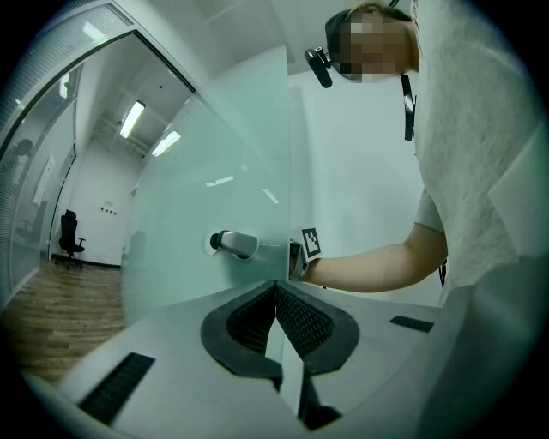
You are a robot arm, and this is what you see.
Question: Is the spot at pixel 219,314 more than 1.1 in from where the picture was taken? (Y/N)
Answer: Y

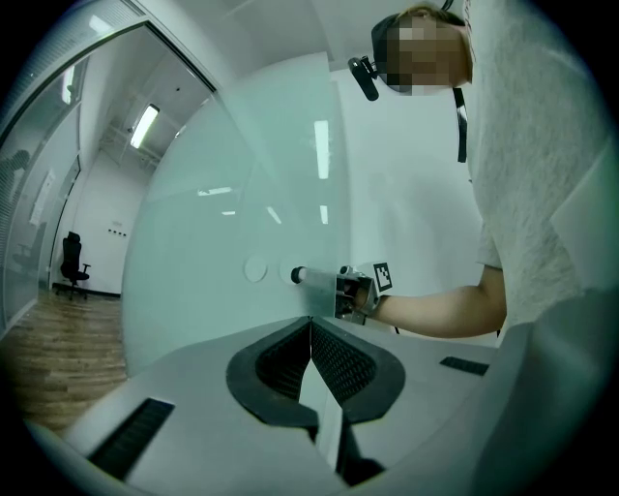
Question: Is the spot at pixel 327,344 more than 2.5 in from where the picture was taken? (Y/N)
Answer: Y

